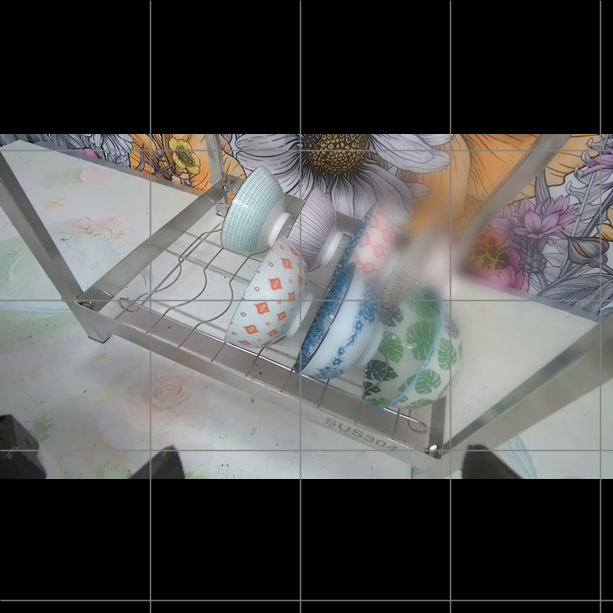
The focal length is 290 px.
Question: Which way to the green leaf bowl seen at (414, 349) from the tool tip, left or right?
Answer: right

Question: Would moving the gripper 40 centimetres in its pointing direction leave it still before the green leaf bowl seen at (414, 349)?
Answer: no

